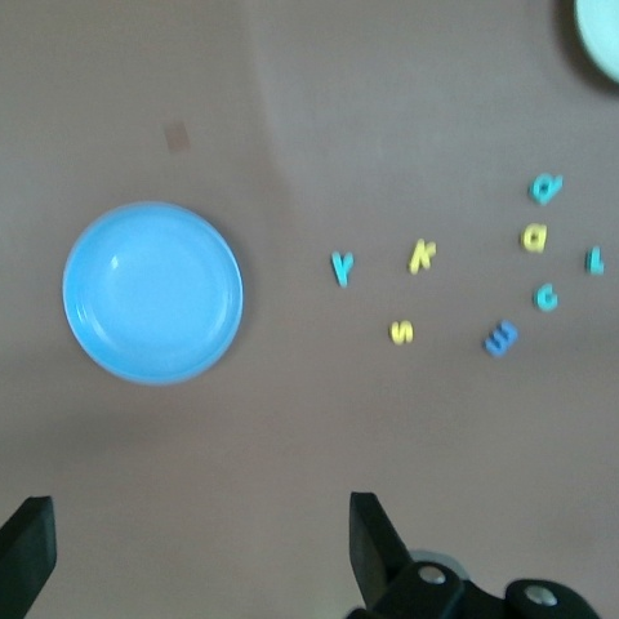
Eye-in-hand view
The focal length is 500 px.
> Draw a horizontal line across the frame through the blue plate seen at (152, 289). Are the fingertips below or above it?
Below.
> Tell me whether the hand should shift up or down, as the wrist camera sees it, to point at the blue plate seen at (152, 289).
up
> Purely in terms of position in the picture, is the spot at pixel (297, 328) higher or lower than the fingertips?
Higher.
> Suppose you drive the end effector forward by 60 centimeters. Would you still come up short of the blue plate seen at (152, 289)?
No.
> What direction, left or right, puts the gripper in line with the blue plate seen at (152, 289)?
left
